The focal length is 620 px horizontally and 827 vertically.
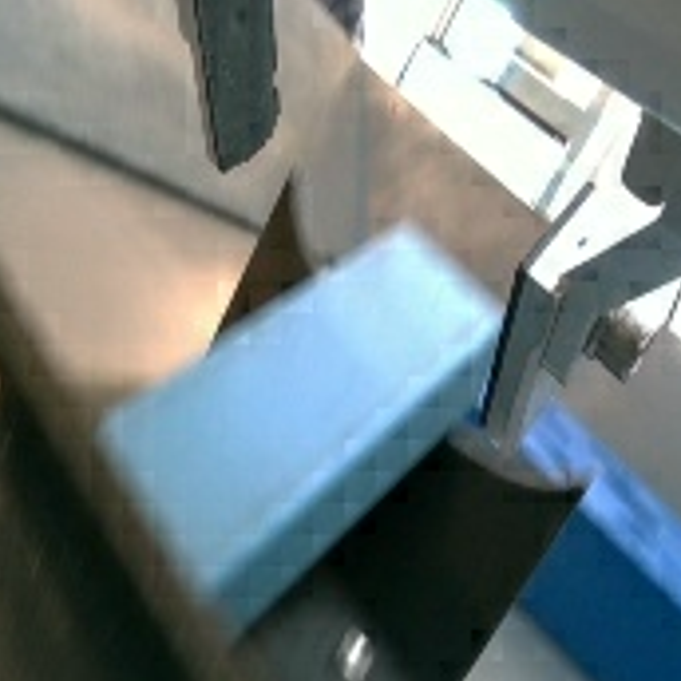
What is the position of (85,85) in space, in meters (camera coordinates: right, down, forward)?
(-0.149, -0.112, 0.361)

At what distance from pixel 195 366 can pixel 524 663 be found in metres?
0.188

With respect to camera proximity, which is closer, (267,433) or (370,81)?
(267,433)

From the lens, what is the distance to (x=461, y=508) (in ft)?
0.572

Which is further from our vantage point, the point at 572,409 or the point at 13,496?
the point at 572,409

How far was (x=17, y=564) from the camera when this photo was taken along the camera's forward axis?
0.131 metres

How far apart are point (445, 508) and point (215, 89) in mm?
109

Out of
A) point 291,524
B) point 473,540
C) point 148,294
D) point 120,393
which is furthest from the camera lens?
point 148,294

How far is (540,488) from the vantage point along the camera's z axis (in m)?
0.165

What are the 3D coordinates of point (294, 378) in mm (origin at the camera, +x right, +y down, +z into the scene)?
(-11, 7, 146)

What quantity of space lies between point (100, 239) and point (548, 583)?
0.799 feet

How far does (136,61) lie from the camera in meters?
0.400

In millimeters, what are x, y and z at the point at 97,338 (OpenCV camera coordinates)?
(-88, 0, 222)

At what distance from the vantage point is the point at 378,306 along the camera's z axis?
0.538 ft

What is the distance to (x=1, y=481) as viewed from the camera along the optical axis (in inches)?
5.71

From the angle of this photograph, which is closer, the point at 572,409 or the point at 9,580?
the point at 9,580

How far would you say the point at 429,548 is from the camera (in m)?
0.178

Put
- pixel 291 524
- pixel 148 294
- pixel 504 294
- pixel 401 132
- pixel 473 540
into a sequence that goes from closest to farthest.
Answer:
pixel 291 524
pixel 473 540
pixel 148 294
pixel 504 294
pixel 401 132

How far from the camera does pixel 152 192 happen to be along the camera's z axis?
15.55 inches

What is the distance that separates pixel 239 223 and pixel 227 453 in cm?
37.1

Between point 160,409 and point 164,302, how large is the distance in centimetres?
15.6

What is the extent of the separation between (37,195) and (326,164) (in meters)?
0.367

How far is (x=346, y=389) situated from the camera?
0.146 m
